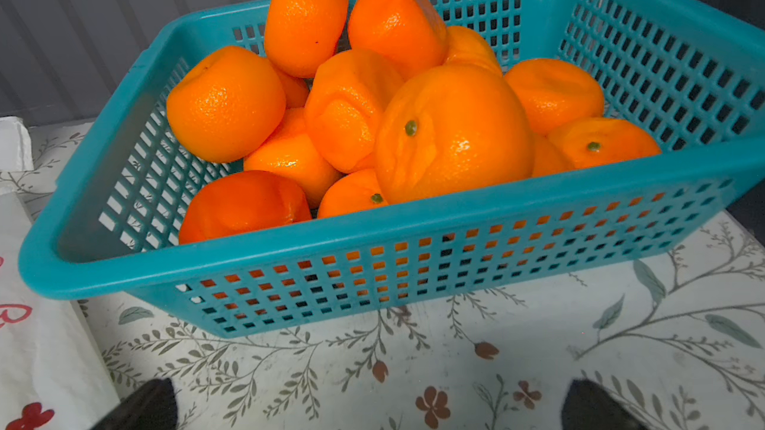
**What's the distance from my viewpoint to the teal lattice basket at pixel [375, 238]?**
about 14.1 cm

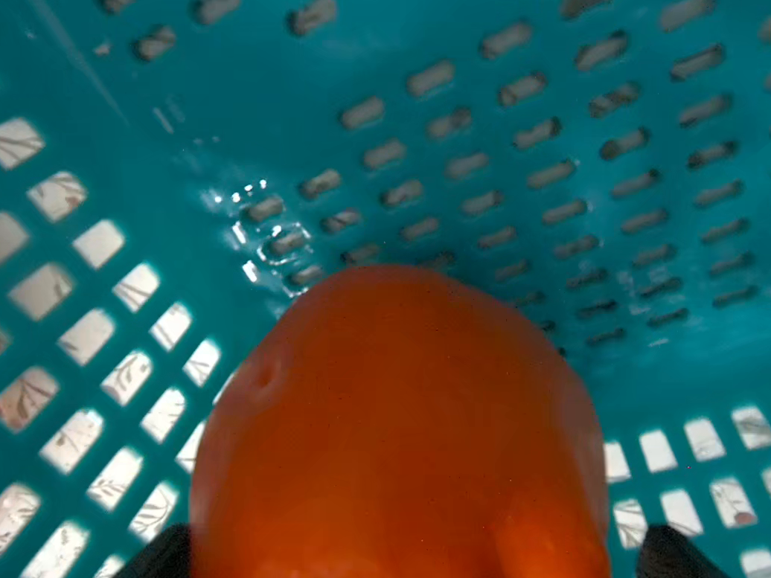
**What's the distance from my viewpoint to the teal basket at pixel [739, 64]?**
about 9.4 cm

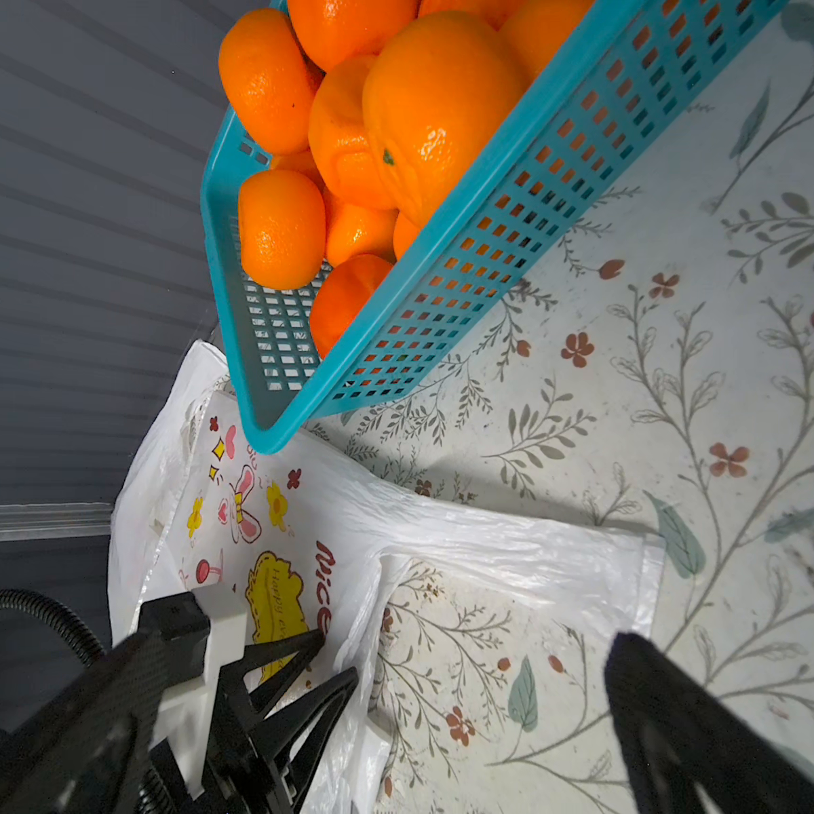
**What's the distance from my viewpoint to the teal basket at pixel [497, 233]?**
about 20.6 cm

